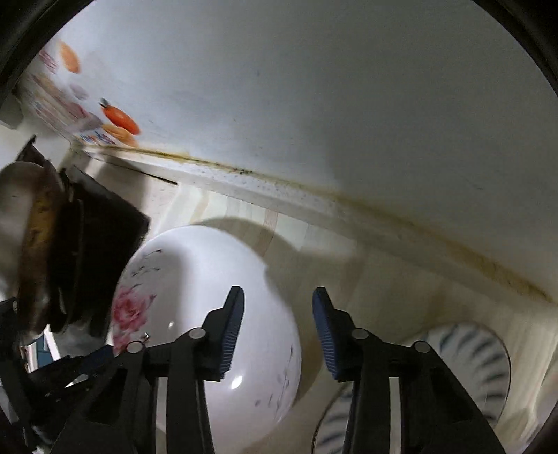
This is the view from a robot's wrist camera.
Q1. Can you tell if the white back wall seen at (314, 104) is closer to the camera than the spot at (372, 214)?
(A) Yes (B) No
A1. A

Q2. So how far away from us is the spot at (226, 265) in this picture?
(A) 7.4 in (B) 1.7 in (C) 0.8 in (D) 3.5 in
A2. A

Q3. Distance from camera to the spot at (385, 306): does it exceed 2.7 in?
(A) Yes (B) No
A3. A

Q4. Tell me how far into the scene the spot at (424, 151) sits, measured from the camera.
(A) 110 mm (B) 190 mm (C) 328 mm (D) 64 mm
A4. D

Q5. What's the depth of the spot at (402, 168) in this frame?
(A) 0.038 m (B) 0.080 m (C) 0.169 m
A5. B

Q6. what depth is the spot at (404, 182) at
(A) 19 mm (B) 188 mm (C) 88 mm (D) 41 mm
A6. C

